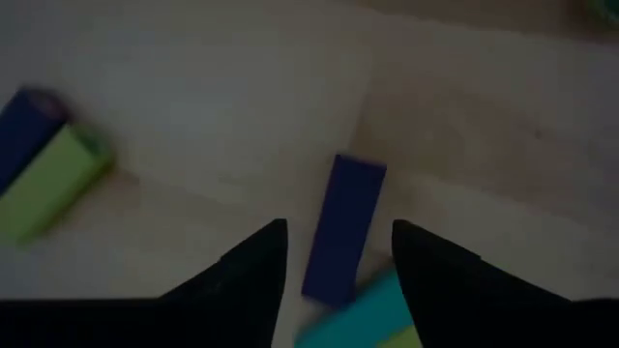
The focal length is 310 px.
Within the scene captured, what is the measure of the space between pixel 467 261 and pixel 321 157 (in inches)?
3.85

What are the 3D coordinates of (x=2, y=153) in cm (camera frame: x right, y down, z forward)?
(-16.7, -1.2, 16.8)

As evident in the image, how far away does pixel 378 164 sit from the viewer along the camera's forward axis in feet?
0.513

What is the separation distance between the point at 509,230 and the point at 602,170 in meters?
0.048

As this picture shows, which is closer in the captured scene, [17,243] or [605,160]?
[605,160]

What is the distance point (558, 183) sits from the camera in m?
0.147

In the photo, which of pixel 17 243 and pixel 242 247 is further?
pixel 17 243

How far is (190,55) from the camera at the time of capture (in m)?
0.160

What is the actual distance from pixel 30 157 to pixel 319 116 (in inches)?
6.16

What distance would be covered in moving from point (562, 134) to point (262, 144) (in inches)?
5.60

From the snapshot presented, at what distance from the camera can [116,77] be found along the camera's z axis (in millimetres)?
167

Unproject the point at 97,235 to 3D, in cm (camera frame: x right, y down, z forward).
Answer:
(-12.8, 3.5, 18.5)

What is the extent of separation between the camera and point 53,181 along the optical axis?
167 mm

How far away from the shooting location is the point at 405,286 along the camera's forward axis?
0.093 metres

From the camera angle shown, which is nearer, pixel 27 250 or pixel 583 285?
pixel 583 285

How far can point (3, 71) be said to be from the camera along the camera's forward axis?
6.88 inches

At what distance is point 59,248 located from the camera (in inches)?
7.49

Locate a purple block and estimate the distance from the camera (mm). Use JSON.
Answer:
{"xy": [341, 229], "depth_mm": 150}
